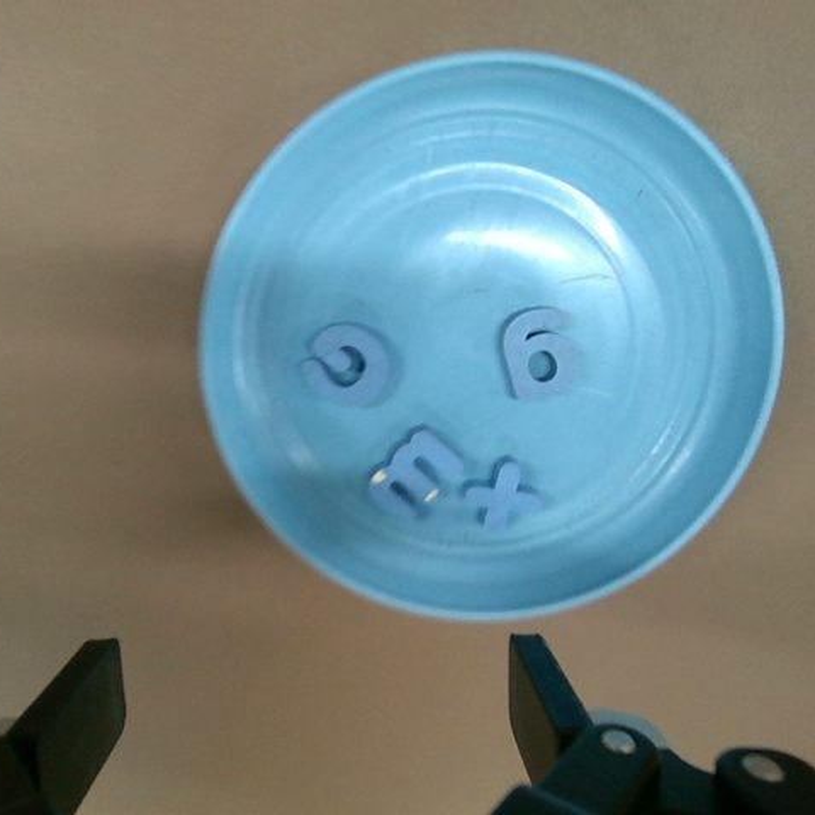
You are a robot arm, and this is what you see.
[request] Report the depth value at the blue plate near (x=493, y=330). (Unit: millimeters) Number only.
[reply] 242
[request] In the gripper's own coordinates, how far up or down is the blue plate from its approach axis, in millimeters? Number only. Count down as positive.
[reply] -80
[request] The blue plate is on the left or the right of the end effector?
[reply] right
